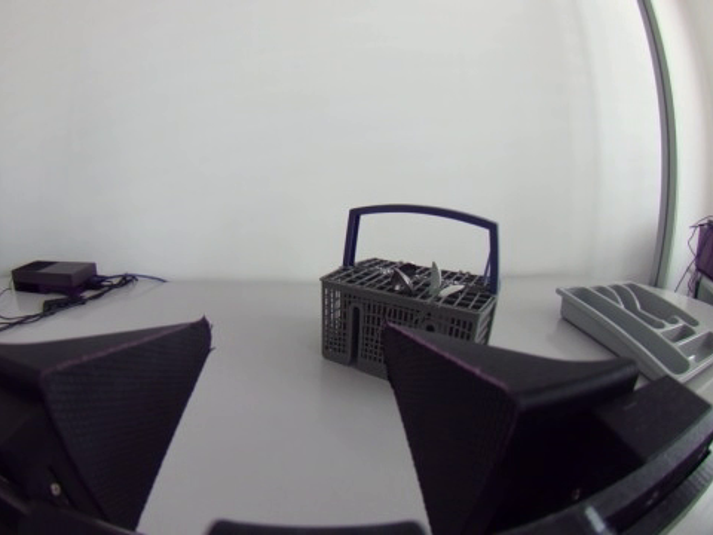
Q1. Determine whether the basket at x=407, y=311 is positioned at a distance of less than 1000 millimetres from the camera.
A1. Yes

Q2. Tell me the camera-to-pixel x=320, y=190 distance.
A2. About 765 millimetres

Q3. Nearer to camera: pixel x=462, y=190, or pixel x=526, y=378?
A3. Pixel x=526, y=378

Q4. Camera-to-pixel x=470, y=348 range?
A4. About 70 millimetres

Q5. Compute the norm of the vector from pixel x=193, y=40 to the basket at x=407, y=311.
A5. About 776 millimetres

